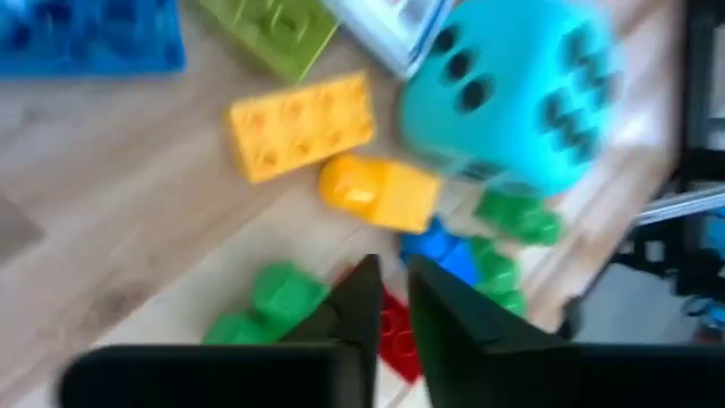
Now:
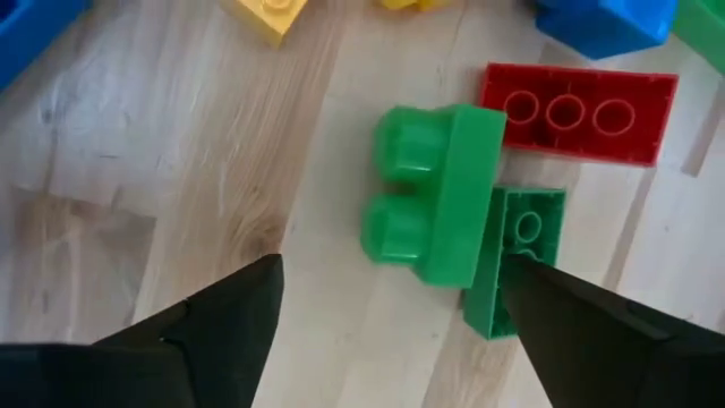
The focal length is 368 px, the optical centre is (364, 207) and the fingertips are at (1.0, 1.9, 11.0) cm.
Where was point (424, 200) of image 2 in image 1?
[266, 333]
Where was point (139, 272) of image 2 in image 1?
out of view
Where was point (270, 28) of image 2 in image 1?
[249, 172]
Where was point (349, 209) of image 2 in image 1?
[209, 310]
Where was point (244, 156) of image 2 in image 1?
[161, 231]
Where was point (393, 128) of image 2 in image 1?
[280, 278]
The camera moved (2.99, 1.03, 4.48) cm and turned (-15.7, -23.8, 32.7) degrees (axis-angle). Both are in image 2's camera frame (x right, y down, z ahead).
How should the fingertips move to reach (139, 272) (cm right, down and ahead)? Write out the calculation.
Same point in image 1: out of view, so can't triangulate
Depth: about 12.7 cm
Right of the camera = (x - centre x) * depth / focal length = (139 - 364) * 12.7 / 368 = -7.8 cm
Down from the camera = (y - centre y) * depth / focal length = (272 - 207) * 12.7 / 368 = 2.2 cm
From the fingertips = (right, down, depth) - fingertips = (-7.8, 2.2, 12.7) - (1.0, 1.9, 11.0) = (-8.8, 0.3, 1.7) cm
Between the fingers? no
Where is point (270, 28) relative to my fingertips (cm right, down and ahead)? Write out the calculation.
Same point in image 1: (249, 172)
Lens distortion: small
Without the rotation = (249, 172) rotated by (15.7, 23.8, -32.7) degrees = (367, 100)
Disparity in x = 367 - 270 = 97 px
Pixels from centre = 367 - 364 = 3 px
Depth = (focal length * move right - pixels from centre * move ahead) / disparity = (368 * 2.99 - 3 * 4.48) / 97 = (1100.32 - 13.44) / 97 = 1086.88 / 97 = 11.2 cm
Right of the camera = (x - centre x) * depth / focal length = (270 - 364) * 11.2 / 368 = -2.9 cm
Down from the camera = (y - centre y) * depth / focal length = (28 - 207) * 11.2 / 368 = -5.4 cm
From the fingertips = (right, down, depth) - fingertips = (-2.9, -5.4, 11.2) - (1.0, 1.9, 11.0) = (-3.9, -7.3, 0.2) cm
Between the fingers? no
